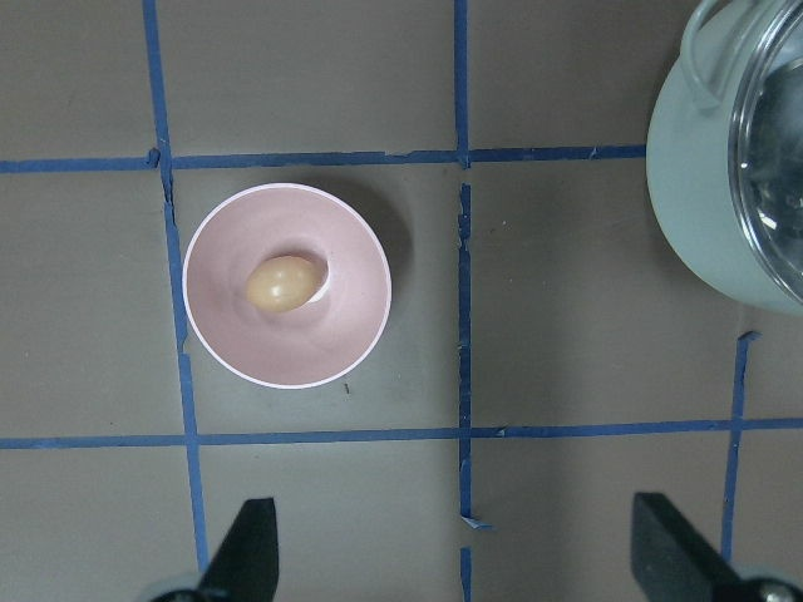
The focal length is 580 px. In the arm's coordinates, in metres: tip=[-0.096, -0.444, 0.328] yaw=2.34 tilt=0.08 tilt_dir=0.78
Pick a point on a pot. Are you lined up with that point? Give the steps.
Pot: at (725, 126)
Spot straight below the gripper: (419, 298)
Error right in the picture ≈ 0.182 m
Error up in the picture ≈ 0.126 m
Picture right, in the arm's axes = (cos(yaw), sin(yaw)) = (cos(2.34), sin(2.34)) = (-0.696, 0.718)
Picture up, in the arm's axes = (-sin(yaw), cos(yaw)) = (-0.718, -0.696)
Move = error right × picture right + error up × picture up = 0.182 × (-0.696, 0.718) + 0.126 × (-0.718, -0.696) = (-0.217, 0.043) m
Goal = tip + move = (-0.096, -0.444) + (-0.217, 0.043) = (-0.313, -0.401) m
Distance to move = √((-0.217)² + 0.043²) = 0.221 m
Lined up (within 0.02 m)? 0.221 ≥ 0.02, so no
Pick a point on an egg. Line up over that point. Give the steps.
Egg: at (282, 282)
Spot straight below the gripper: (419, 298)
Error right in the picture ≈ -0.106 m
Error up in the picture ≈ 0.020 m
Picture right, in the arm's axes = (cos(yaw), sin(yaw)) = (cos(2.34), sin(2.34)) = (-0.696, 0.718)
Picture up, in the arm's axes = (-sin(yaw), cos(yaw)) = (-0.718, -0.696)
Move = error right × picture right + error up × picture up = -0.106 × (-0.696, 0.718) + 0.020 × (-0.718, -0.696) = (0.059, -0.090) m
Goal = tip + move = (-0.096, -0.444) + (0.059, -0.090) = (-0.037, -0.534) m
Distance to move = √(0.059² + (-0.090)²) = 0.108 m
Already lined up (within 0.02 m)? 0.108 ≥ 0.02, so no
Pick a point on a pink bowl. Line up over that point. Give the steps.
Pink bowl: at (308, 345)
Spot straight below the gripper: (419, 298)
Error right in the picture ≈ -0.090 m
Error up in the picture ≈ -0.033 m
Picture right, in the arm's axes = (cos(yaw), sin(yaw)) = (cos(2.34), sin(2.34)) = (-0.696, 0.718)
Picture up, in the arm's axes = (-sin(yaw), cos(yaw)) = (-0.718, -0.696)
Move = error right × picture right + error up × picture up = -0.090 × (-0.696, 0.718) + (-0.033) × (-0.718, -0.696) = (0.086, -0.042) m
Goal = tip + move = (-0.096, -0.444) + (0.086, -0.042) = (-0.010, -0.486) m
Distance to move = √(0.086² + (-0.042)²) = 0.096 m
Already lined up (within 0.02 m)? 0.096 ≥ 0.02, so no
